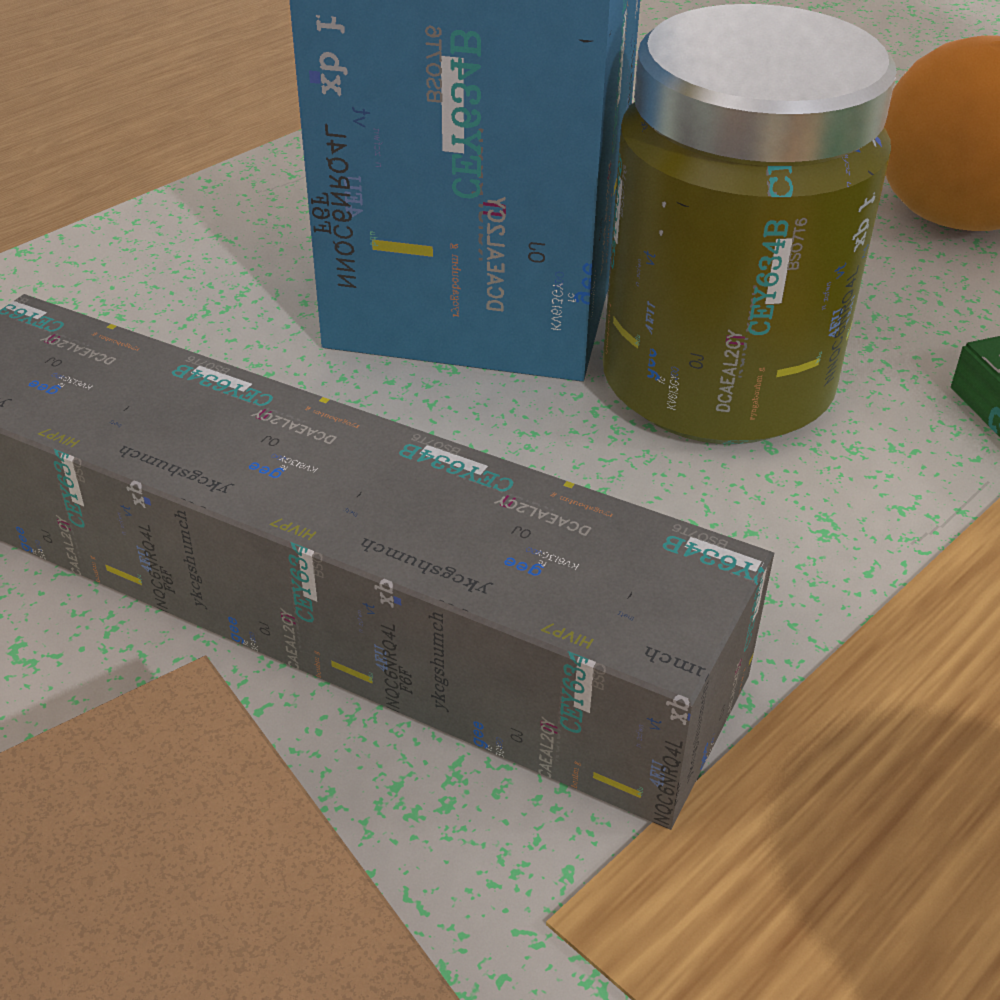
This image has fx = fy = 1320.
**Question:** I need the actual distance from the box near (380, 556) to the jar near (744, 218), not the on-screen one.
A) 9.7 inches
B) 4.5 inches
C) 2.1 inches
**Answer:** B)

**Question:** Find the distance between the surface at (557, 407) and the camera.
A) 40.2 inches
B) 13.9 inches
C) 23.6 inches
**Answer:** B)

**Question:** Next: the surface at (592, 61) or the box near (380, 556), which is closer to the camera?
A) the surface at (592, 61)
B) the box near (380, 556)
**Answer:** B)

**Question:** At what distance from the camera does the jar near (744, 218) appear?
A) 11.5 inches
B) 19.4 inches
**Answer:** A)

